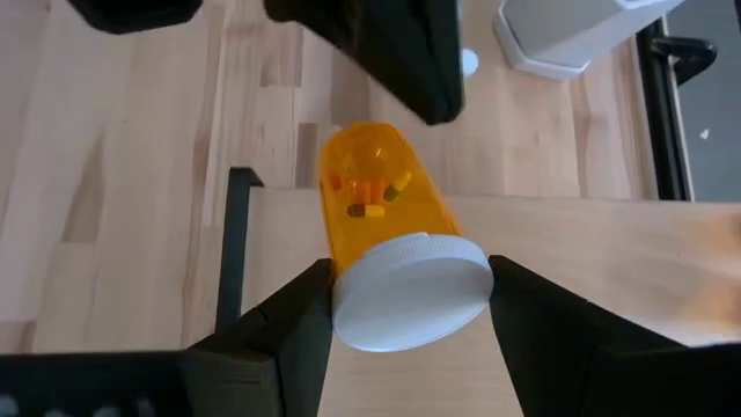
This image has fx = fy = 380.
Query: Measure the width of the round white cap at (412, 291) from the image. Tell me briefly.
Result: For the round white cap at (412, 291), the width is 4.1 cm.
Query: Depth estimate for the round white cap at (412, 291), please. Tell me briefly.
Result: The camera sees the round white cap at (412, 291) at a depth of 9.6 cm.
